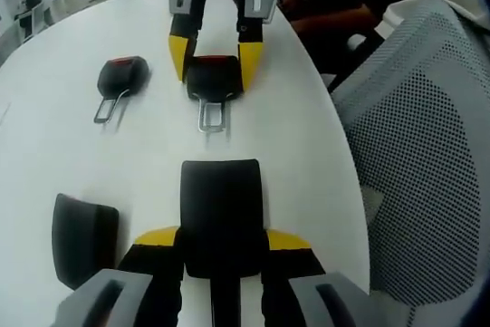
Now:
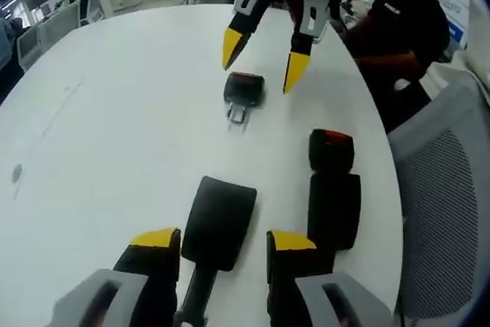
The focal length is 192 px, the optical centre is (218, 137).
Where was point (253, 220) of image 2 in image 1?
[122, 235]
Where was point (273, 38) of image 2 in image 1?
hidden
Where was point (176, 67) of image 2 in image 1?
[73, 69]
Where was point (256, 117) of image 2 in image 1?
[134, 105]
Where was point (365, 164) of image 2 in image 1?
[292, 139]
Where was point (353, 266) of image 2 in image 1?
hidden
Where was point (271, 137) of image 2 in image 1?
[146, 126]
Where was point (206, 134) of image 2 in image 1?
[81, 137]
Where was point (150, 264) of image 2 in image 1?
on the gripper
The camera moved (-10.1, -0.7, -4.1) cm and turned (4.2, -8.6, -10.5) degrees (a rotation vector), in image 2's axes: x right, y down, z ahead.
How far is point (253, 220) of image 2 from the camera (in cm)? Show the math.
Same point in image 1: (122, 235)
Lens distortion: too large to triangulate
Depth by eye ≈ 16.8 cm
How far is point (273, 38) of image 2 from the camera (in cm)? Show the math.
Same point in image 1: hidden, so can't triangulate
Depth by eye ≈ 37.5 cm
